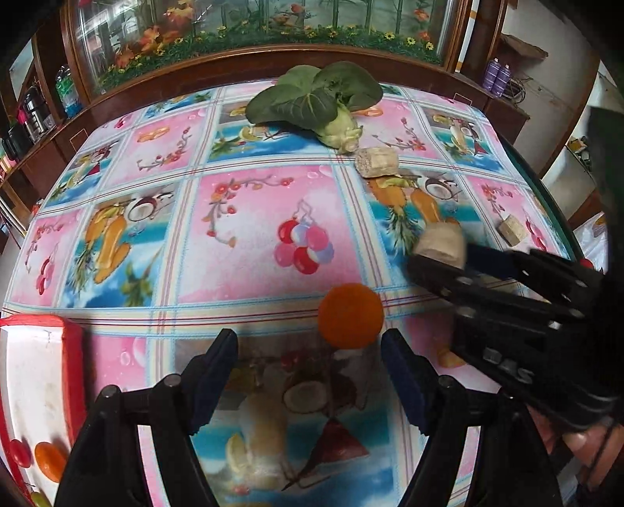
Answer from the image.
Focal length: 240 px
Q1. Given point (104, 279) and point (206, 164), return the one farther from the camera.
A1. point (206, 164)

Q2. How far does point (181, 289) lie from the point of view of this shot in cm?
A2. around 14.3 centimetres

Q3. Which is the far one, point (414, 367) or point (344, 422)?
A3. point (344, 422)

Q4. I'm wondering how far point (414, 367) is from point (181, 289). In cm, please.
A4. around 14.2 centimetres

